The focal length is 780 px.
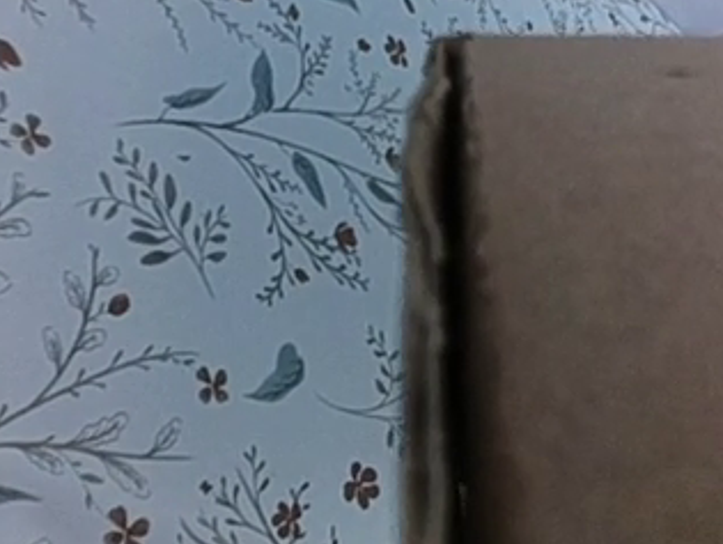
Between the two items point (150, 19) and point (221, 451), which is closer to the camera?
point (221, 451)

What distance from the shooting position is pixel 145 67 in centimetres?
25.2

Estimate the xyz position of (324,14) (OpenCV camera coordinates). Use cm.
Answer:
(-1.7, -11.1, 32.8)

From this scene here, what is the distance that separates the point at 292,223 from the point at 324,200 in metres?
0.021

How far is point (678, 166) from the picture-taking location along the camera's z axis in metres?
0.070

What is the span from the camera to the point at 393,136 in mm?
341

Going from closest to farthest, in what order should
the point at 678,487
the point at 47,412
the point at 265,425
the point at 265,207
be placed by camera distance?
1. the point at 678,487
2. the point at 47,412
3. the point at 265,425
4. the point at 265,207

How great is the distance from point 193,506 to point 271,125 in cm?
14.1

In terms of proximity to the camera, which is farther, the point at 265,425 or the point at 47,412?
the point at 265,425

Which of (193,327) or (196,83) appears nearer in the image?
(193,327)

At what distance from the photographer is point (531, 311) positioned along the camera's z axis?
64mm

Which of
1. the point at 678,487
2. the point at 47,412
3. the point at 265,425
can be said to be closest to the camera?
the point at 678,487

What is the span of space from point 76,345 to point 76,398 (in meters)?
0.015

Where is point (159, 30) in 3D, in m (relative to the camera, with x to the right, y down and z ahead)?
(-0.072, -0.082, 0.259)

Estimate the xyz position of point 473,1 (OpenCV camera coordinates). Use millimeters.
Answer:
(64, -157, 432)

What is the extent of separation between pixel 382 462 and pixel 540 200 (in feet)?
0.743

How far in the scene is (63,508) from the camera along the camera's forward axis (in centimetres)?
19.4

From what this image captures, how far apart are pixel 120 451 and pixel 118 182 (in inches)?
3.17

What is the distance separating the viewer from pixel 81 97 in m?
0.231

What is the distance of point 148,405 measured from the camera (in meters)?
0.222

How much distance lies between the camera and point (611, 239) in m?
0.066

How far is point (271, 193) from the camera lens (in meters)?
0.280
